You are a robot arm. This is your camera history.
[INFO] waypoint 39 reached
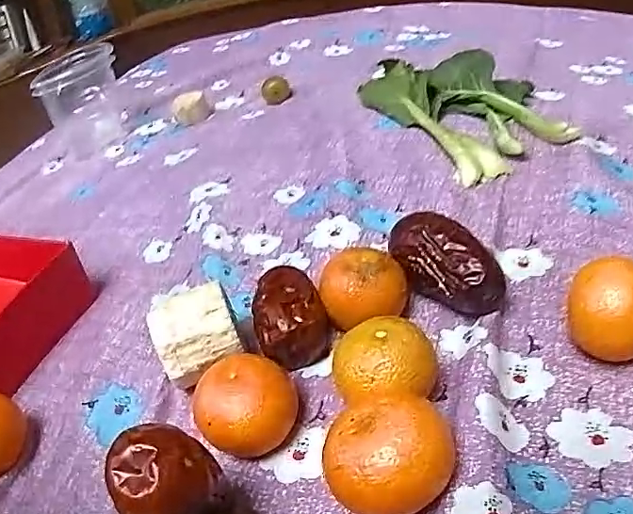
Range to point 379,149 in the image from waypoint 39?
Roughly 0.346 metres.
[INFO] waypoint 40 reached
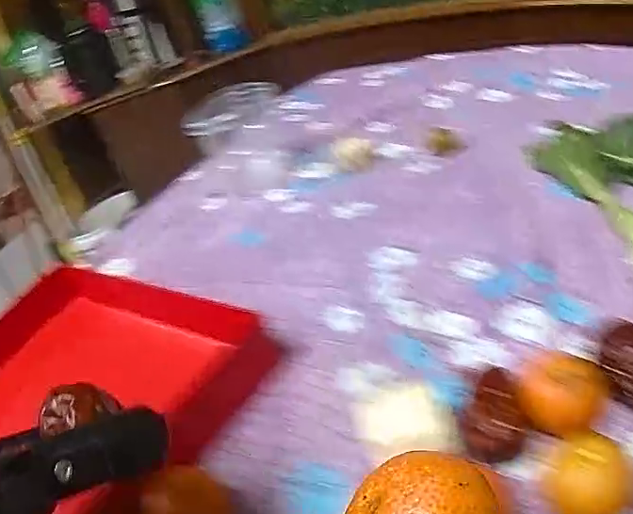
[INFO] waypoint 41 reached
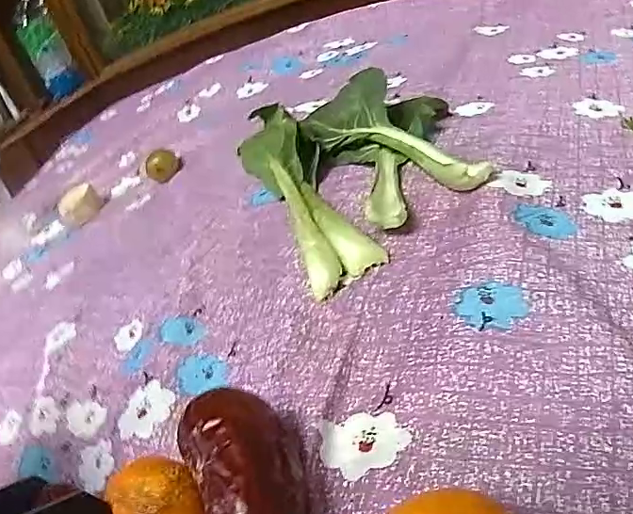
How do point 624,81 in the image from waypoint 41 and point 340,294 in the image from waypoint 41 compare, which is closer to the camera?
Point 340,294 in the image from waypoint 41.
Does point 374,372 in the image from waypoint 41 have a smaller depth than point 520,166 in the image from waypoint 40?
Yes.
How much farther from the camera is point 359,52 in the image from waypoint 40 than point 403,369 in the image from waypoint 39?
1.247 metres.
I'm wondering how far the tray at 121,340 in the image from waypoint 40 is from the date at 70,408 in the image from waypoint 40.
Roughly 0.203 metres.
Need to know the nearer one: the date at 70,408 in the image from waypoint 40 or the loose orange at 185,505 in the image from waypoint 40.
The date.
